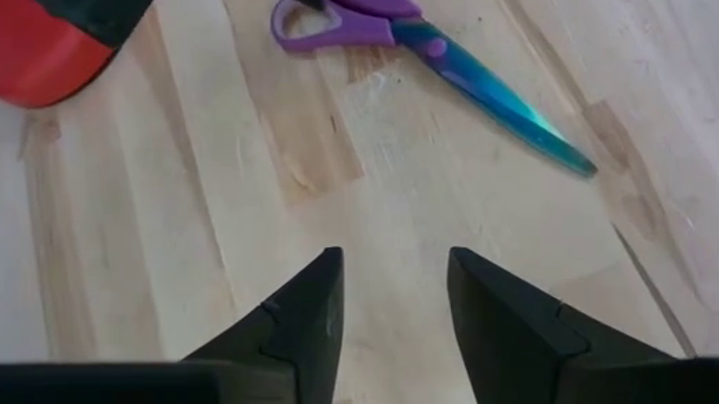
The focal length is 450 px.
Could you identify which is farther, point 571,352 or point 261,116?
point 261,116

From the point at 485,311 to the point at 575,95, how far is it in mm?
147

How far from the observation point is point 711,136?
174 mm

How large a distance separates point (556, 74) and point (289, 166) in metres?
0.134

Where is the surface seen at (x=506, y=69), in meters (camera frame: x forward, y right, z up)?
(0.206, 0.068, 0.062)

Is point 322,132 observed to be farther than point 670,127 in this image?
Yes

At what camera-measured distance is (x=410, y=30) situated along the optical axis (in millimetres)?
219

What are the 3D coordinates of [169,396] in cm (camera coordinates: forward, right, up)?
(3.4, -1.4, -1.5)

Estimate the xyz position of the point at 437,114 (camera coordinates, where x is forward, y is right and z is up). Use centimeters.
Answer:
(21.2, 3.7, 4.1)

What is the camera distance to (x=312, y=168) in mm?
227

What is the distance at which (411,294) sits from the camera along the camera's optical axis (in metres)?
0.200

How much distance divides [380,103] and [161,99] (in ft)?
0.452

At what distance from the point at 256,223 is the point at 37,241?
15.5 cm

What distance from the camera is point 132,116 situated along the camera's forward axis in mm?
274

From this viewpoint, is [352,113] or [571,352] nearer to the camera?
[571,352]

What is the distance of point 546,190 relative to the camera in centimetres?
19.0

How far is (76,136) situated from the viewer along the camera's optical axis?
0.937 feet

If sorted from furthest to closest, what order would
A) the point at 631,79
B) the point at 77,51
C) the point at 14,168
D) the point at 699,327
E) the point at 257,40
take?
the point at 14,168
the point at 77,51
the point at 257,40
the point at 631,79
the point at 699,327

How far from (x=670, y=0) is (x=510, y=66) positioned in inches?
2.76

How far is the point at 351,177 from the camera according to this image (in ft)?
0.721

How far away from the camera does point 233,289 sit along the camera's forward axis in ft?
0.748

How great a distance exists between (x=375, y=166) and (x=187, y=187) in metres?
0.109

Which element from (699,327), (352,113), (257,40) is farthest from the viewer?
(257,40)
